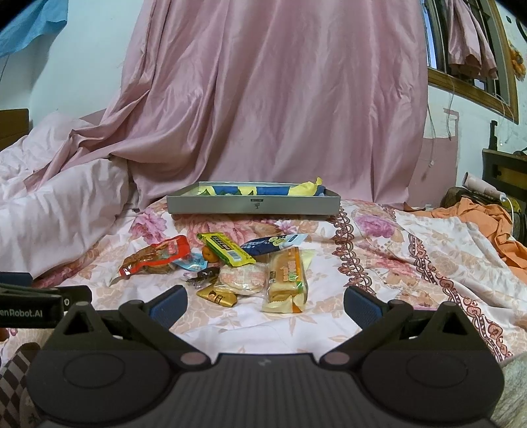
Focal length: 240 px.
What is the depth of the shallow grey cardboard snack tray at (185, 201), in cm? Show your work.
Physical span ≈ 34.0 cm
Opposite edges: (167, 197), (340, 199)
Span in pixels = √((340 - 167)² + (199 - 197)²) = 173 px
Depth = focal length × physical span / span in pixels = 240 × 34.0 / 173 = 47.2 cm
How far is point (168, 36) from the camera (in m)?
0.534
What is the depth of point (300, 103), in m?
0.676
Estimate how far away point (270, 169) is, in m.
0.763
